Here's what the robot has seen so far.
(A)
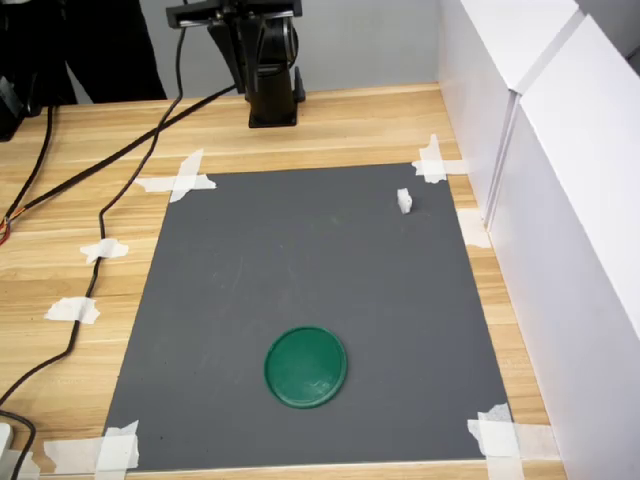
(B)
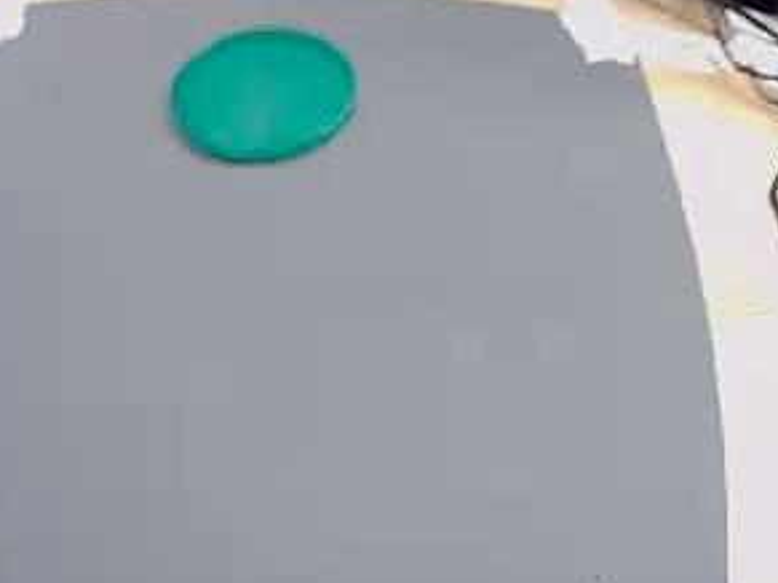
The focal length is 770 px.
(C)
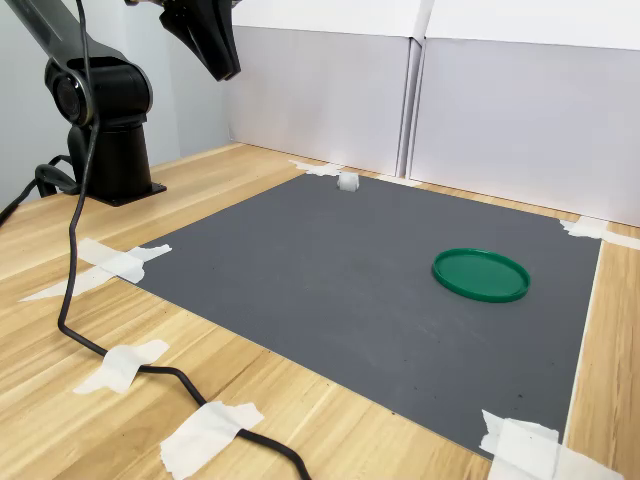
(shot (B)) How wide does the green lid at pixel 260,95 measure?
87 millimetres
